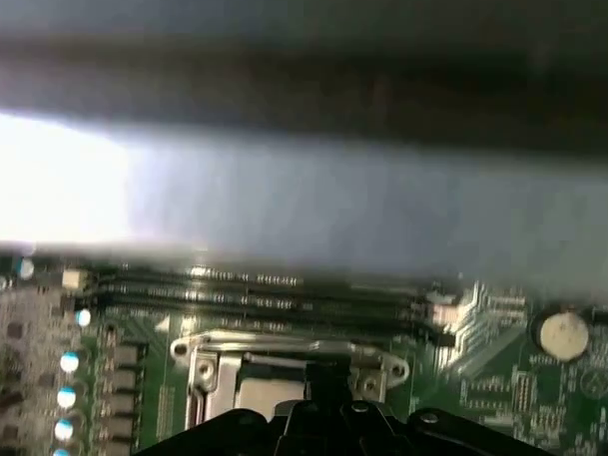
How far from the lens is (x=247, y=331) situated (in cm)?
16.9

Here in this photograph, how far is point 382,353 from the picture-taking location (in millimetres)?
168

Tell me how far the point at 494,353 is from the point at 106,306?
0.168 metres

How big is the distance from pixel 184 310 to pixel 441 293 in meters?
0.109

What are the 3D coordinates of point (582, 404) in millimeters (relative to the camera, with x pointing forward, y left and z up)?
(169, -119, -76)

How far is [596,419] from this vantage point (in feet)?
0.553

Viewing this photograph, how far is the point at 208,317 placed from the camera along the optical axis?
170mm

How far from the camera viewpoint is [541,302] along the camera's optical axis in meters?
0.168

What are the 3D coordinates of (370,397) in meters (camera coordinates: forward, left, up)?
(0.165, -0.028, -0.071)

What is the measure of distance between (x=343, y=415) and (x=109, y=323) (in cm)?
11.4

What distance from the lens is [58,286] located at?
6.75 inches

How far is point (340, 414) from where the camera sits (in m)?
0.113

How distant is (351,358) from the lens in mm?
167

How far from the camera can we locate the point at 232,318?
0.556 ft

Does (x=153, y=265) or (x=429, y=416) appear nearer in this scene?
(x=429, y=416)

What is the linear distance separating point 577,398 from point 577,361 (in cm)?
1.6

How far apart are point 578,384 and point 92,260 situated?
0.695 ft

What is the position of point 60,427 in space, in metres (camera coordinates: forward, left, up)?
(0.164, 0.103, -0.084)

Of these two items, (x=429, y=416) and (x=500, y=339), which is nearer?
(x=429, y=416)

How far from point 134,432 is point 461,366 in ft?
0.471
